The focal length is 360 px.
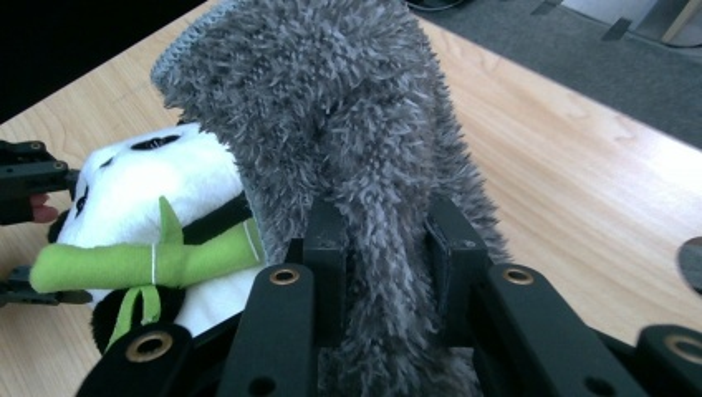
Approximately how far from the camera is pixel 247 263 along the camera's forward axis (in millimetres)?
148

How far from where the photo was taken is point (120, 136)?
34.5 cm

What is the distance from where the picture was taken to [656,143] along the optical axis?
0.274 meters

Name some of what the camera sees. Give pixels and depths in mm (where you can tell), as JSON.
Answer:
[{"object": "cloth", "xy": [331, 108]}, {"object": "green bamboo stalk", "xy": [141, 258], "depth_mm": 138}]

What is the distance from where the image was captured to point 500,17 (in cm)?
132.3

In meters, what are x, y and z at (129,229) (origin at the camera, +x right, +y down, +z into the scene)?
(-0.097, 0.014, 0.158)

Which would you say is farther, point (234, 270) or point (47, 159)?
point (47, 159)

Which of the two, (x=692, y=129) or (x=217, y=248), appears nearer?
(x=217, y=248)

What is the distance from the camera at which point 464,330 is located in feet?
0.254

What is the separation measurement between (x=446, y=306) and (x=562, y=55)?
1.409 m

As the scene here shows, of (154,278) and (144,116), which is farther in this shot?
(144,116)

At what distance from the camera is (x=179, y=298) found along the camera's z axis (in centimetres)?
14.3

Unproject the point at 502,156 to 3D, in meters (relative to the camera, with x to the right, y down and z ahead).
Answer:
(0.120, -0.033, 0.284)

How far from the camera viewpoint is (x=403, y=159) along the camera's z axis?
3.35 inches

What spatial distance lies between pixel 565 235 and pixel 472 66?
177mm

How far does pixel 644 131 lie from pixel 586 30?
4.092 ft

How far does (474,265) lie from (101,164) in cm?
19.2

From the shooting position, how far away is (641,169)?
26.4 cm
